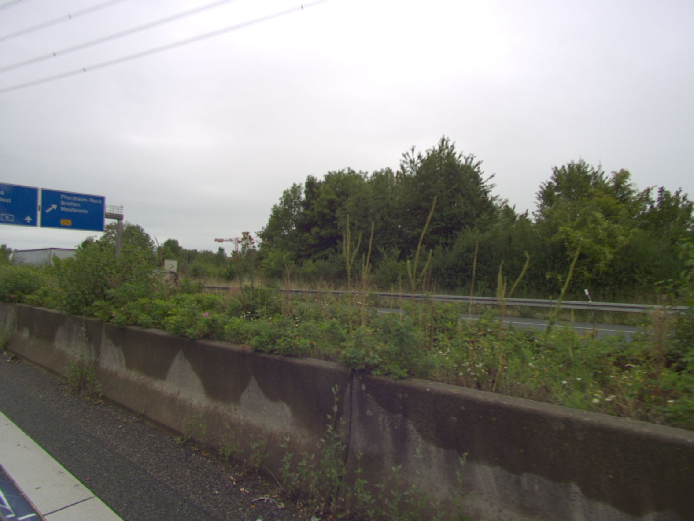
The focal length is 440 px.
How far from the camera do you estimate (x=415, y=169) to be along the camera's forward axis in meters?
33.3

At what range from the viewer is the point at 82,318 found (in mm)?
5738

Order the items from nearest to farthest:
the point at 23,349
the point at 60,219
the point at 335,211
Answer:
1. the point at 23,349
2. the point at 335,211
3. the point at 60,219

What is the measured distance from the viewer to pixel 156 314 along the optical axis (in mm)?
5054

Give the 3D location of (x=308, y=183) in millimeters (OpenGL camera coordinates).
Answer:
(-3925, 7784, -45274)

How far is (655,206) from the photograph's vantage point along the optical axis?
81.5ft

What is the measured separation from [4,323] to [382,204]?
1262 inches

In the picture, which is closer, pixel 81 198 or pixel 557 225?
pixel 557 225

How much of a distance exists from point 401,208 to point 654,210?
606 inches

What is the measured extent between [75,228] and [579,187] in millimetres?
51658

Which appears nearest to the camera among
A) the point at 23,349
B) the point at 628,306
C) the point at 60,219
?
the point at 23,349

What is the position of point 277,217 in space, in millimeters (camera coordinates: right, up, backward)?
(-7435, 4422, -47002)

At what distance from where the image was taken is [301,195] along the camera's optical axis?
4760 centimetres

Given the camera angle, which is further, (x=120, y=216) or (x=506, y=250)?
(x=120, y=216)

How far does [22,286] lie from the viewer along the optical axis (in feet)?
27.2

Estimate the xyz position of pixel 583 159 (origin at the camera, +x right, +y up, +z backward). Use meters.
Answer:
(15.23, 6.33, -28.55)

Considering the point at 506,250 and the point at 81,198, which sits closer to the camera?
the point at 506,250

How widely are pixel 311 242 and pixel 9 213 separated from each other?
32.9m

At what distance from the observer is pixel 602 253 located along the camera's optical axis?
20.6 m

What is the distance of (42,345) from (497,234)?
874 inches

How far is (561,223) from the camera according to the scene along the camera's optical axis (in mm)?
22342

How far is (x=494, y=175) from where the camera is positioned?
1304 inches

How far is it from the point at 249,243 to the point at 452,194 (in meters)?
27.5
